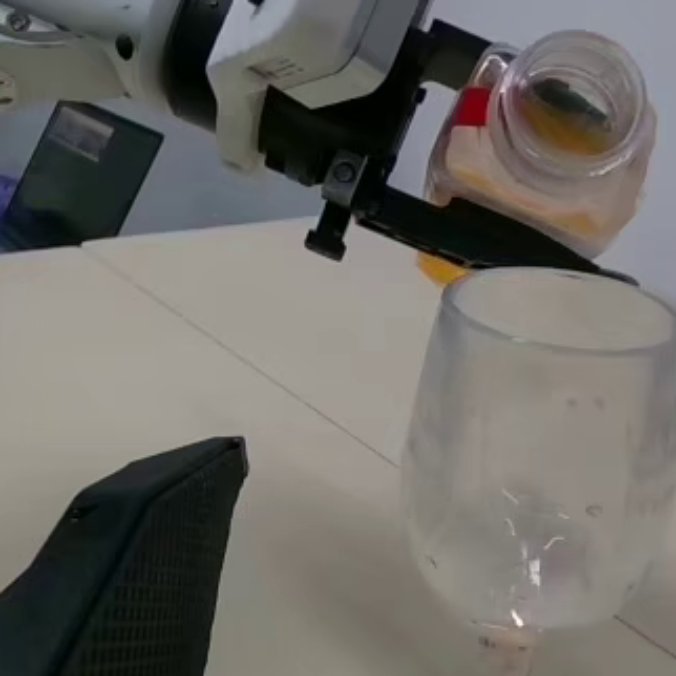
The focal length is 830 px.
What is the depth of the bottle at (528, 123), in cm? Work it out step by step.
Real span ≈ 5.2 cm
Edge pixels: (457, 98), (648, 165)
Span in pixels = √((648 − 457)² + (165 − 98)²) = 202 px
Distance from the camera = focal length × real span / span in pixels = 830 × 5.2 / 202 = 21.4 cm
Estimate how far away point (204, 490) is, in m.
0.088
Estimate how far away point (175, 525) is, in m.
0.079
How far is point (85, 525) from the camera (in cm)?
7.2
